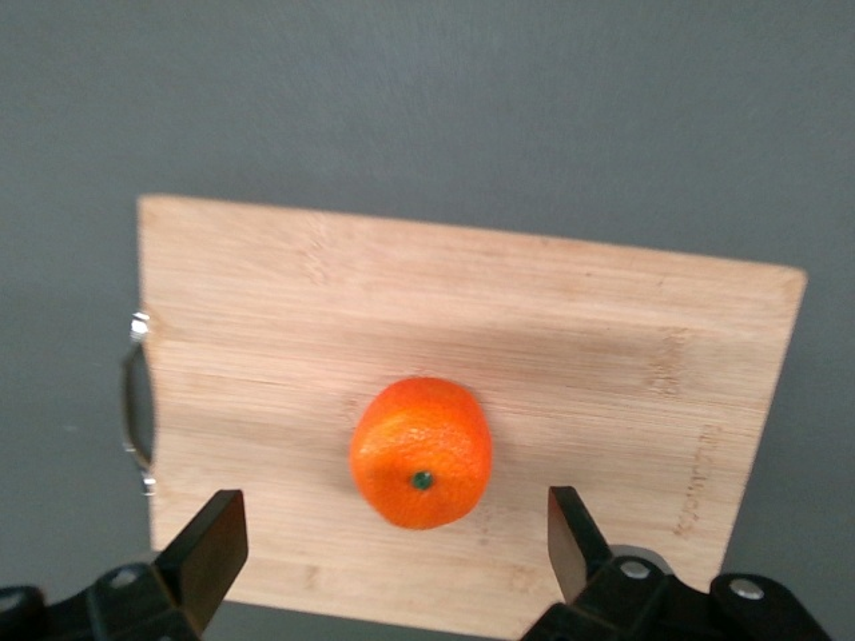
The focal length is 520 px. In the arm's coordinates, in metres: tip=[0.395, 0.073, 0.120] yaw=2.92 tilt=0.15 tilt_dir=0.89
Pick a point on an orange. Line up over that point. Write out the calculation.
Orange: at (420, 446)
Where the gripper would land: (416, 442)
Error right in the image: about 0.001 m
Error up in the image: about -0.002 m
Image right, in the arm's axes = (cos(yaw), sin(yaw)) = (cos(2.92), sin(2.92)) = (-0.976, 0.220)
Image up, in the arm's axes = (-sin(yaw), cos(yaw)) = (-0.220, -0.976)
Move = error right * image right + error up * image up = 0.001 * (-0.976, 0.220) + (-0.002) * (-0.220, -0.976) = (-0.001, 0.002) m
New position = tip + move = (0.395, 0.073) + (-0.001, 0.002) = (0.394, 0.075) m
Length of the move = sqrt((-0.001)^2 + 0.002^2) = 0.002 m
Lined up before moving (within 0.02 m)? 0.002 < 0.02, so yes
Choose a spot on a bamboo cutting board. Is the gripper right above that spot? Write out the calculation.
Bamboo cutting board: at (621, 366)
Where the gripper would land: (416, 442)
Error right in the image: about 0.101 m
Error up in the image: about 0.016 m
Image right, in the arm's axes = (cos(yaw), sin(yaw)) = (cos(2.92), sin(2.92)) = (-0.976, 0.220)
Image up, in the arm's axes = (-sin(yaw), cos(yaw)) = (-0.220, -0.976)
Move = error right * image right + error up * image up = 0.101 * (-0.976, 0.220) + 0.016 * (-0.220, -0.976) = (-0.102, 0.007) m
New position = tip + move = (0.395, 0.073) + (-0.102, 0.007) = (0.293, 0.080) m
Length of the move = sqrt((-0.102)^2 + 0.007^2) = 0.102 m
Lined up (within 0.02 m)? 0.102 >= 0.02, so no
